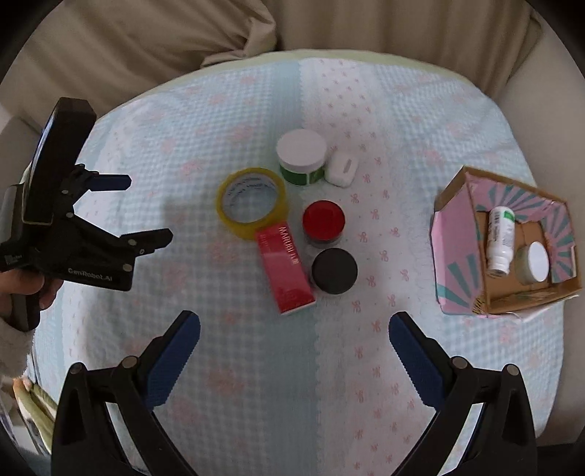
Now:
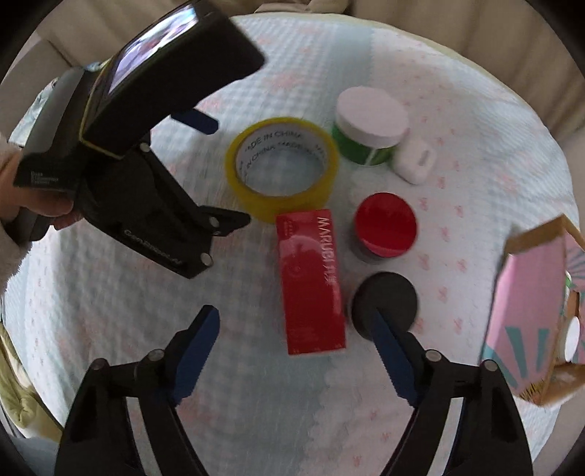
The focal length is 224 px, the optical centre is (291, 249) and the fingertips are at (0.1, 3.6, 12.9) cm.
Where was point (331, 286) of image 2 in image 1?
[296, 269]
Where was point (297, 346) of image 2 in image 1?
[284, 307]
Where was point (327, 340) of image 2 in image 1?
[302, 299]
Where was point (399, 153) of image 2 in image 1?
[328, 169]
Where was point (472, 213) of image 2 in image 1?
[397, 192]
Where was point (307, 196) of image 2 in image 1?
[270, 216]
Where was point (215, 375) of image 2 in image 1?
[240, 349]
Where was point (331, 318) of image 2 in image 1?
[300, 285]
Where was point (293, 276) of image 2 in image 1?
[272, 267]
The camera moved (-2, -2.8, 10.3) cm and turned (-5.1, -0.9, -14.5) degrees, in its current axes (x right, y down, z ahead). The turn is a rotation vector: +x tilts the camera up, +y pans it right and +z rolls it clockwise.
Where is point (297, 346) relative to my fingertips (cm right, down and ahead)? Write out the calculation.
In image 1: (284, 307)
Lens distortion: too large to triangulate
Depth by eye ≈ 14.3 cm
Right of the camera ≈ 0.3 cm
Down from the camera ≈ 6.6 cm
Offset = (right, down, depth) − fingertips = (0.3, 6.6, 14.3) − (0.1, 3.6, 12.9) = (0.2, 3.0, 1.4) cm
Would the fingertips close on that exact spot? no
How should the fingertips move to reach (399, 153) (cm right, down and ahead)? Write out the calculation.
In image 1: (328, 169)
Lens distortion: too large to triangulate
Depth by eye ≈ 19.2 cm
Right of the camera ≈ 10.9 cm
Down from the camera ≈ -9.8 cm
Offset = (right, down, depth) − fingertips = (10.9, -9.8, 19.2) − (0.1, 3.6, 12.9) = (10.8, -13.4, 6.3) cm
Would the fingertips close on that exact spot? no
